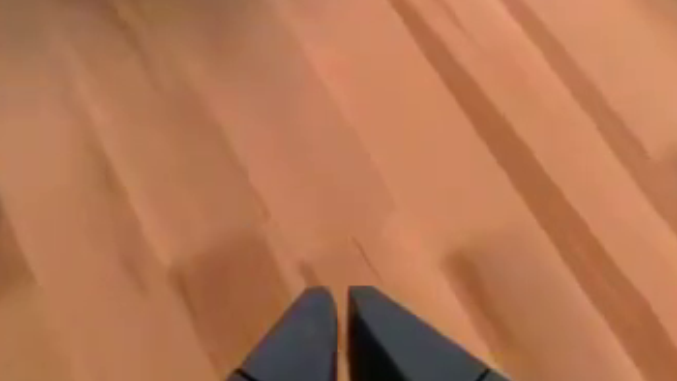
1. How far from the camera would you say pixel (x=253, y=220) is? I need it in cm.
Somewhere near 24.4 centimeters.
2. I need the actual distance from pixel (x=539, y=199) to pixel (x=247, y=102), not the on-screen one. I need it in cm.
It comes to 11.7 centimeters.
3. depth of pixel (x=247, y=102)
I need it in cm.
Approximately 26.1 centimeters.
4. Along the viewing direction, how far away is pixel (x=119, y=172)? I need it in cm.
Depth: 24.6 centimeters.
